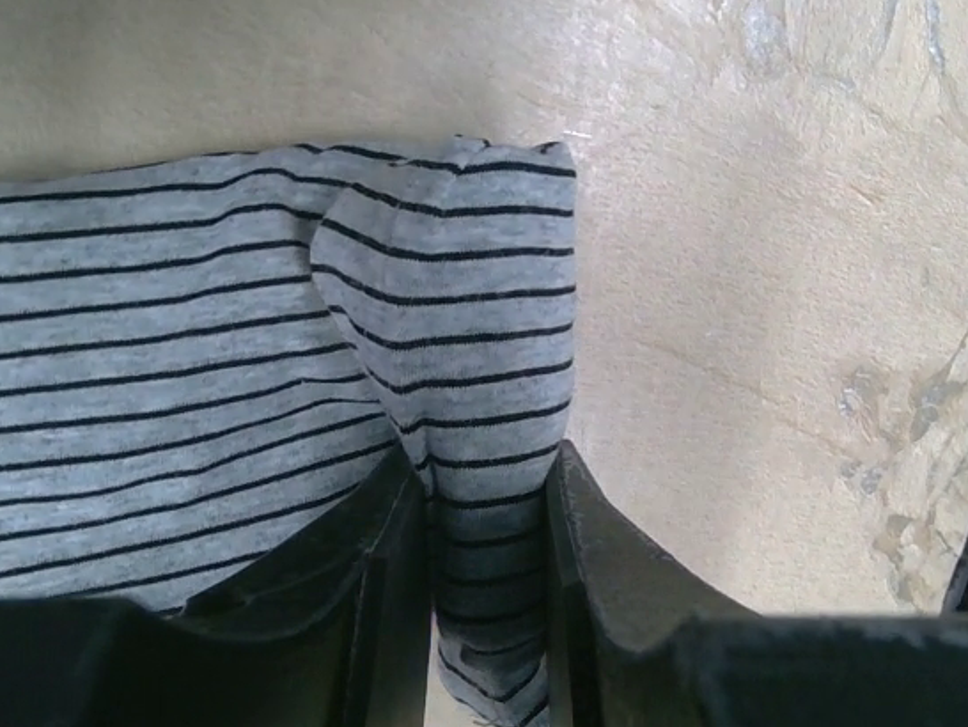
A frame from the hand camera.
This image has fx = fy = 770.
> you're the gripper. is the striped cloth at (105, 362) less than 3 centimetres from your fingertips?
No.
